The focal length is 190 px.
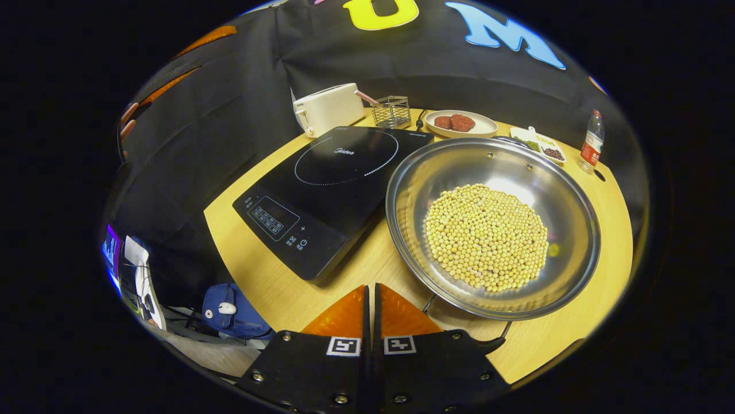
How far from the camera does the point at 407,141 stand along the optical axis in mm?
307

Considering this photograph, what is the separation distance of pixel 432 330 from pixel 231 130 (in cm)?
104.3

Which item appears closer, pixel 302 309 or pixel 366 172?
pixel 302 309

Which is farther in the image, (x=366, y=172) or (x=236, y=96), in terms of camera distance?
(x=236, y=96)

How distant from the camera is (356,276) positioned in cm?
20.3

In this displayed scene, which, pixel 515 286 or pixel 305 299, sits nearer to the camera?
pixel 515 286

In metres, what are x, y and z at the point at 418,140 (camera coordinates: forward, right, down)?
(0.303, 0.090, -0.144)

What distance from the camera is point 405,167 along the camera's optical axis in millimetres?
215

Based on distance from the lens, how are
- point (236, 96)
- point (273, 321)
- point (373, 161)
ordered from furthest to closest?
point (236, 96)
point (373, 161)
point (273, 321)

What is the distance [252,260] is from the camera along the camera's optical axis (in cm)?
23.5

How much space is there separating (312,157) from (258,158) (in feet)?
2.24

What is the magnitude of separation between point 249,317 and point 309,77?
121.4 centimetres

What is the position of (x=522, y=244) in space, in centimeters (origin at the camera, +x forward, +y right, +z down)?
(16.6, 19.0, 4.6)

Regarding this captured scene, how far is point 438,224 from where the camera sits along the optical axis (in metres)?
0.22

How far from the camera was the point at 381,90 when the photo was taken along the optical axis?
23.45 inches

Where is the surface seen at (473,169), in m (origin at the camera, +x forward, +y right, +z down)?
(0.248, 0.162, -0.074)

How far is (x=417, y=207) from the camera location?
223 millimetres

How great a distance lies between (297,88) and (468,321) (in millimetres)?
1108

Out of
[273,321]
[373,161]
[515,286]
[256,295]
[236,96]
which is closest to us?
[515,286]

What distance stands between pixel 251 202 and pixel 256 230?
76mm

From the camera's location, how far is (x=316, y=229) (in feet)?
0.64

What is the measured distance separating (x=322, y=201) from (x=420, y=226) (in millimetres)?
124

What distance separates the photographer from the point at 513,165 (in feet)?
0.72
